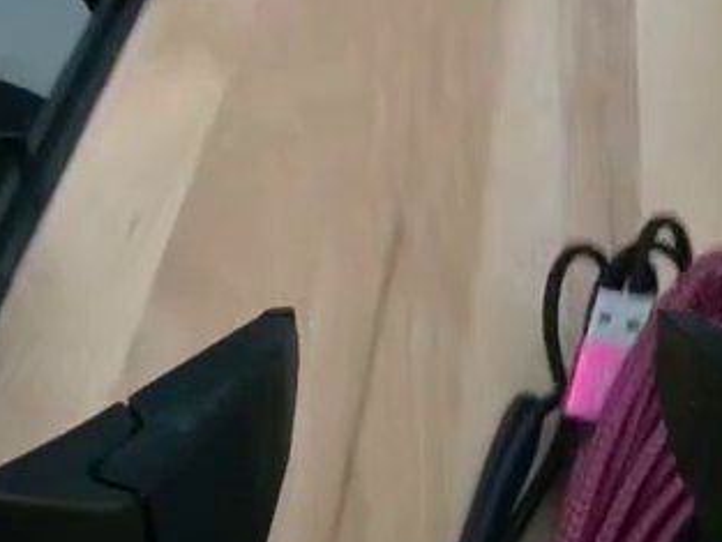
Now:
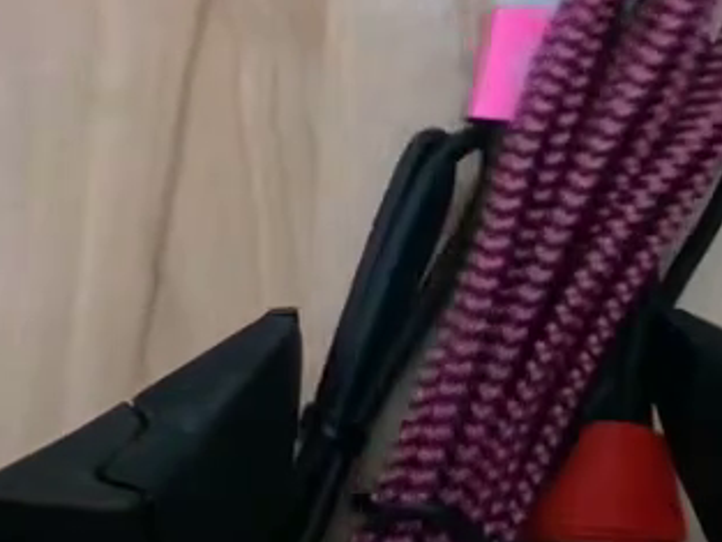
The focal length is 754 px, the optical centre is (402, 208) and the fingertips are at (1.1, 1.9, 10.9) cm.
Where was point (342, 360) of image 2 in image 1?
out of view
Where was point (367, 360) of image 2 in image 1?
out of view
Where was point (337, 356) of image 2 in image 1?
out of view
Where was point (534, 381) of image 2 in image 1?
out of view
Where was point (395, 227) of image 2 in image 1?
[501, 463]
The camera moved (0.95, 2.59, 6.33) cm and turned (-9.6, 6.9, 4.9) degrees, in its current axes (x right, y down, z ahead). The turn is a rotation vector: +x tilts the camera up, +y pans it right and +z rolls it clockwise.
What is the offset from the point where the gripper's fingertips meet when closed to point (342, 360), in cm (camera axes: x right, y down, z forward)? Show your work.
Same point in image 1: out of view, so can't triangulate
Estimated depth ≈ 10.4 cm
Right of the camera = (x - centre x) · depth / focal length = (342 - 402) · 10.4 / 754 = -0.8 cm
Down from the camera = (y - centre y) · depth / focal length = (360 - 208) · 10.4 / 754 = 2.1 cm
From the fingertips = (right, down, depth) - fingertips = (-0.8, 2.1, 10.4) - (1.1, 1.9, 10.9) = (-1.9, 0.2, -0.5) cm
Between the fingers? yes
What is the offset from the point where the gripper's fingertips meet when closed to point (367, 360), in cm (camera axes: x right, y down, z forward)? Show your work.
Same point in image 1: out of view, so can't triangulate
Estimated depth ≈ 10.4 cm
Right of the camera = (x - centre x) · depth / focal length = (367 - 402) · 10.4 / 754 = -0.5 cm
Down from the camera = (y - centre y) · depth / focal length = (360 - 208) · 10.4 / 754 = 2.1 cm
From the fingertips = (right, down, depth) - fingertips = (-0.5, 2.1, 10.4) - (1.1, 1.9, 10.9) = (-1.6, 0.2, -0.5) cm
Between the fingers? yes
